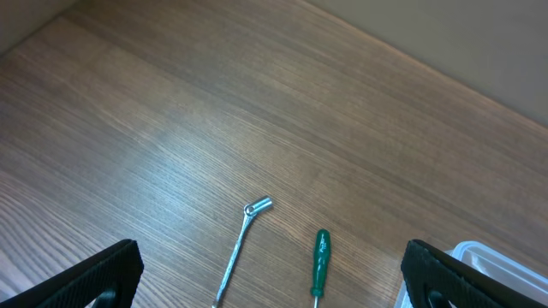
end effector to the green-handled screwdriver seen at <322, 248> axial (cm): 17.7
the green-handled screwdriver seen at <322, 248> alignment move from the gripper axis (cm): right by 5.8 / down by 17.4
